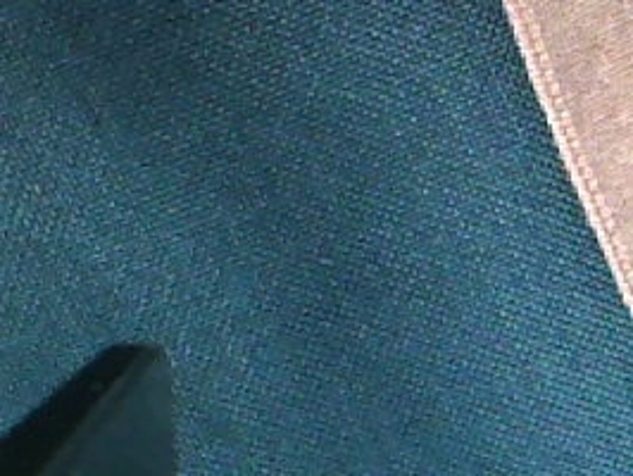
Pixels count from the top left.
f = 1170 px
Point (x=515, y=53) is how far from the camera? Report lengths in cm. 21.9 centimetres
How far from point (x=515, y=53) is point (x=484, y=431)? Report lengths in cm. 8.3 centimetres
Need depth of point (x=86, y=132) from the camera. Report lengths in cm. 22.2 centimetres
